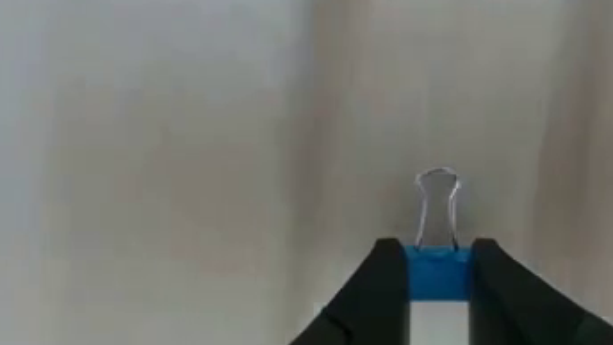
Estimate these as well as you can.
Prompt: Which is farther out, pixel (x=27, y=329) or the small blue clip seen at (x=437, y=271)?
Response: Pixel (x=27, y=329).

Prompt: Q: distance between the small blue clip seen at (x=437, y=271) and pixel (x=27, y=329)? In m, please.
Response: 0.088 m.

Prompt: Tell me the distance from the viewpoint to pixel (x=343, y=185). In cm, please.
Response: 11.4 cm.

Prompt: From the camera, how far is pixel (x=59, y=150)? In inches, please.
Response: 4.7 in.

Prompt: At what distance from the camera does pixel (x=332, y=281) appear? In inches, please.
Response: 4.7 in.

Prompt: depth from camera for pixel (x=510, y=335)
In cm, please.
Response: 7.3 cm.

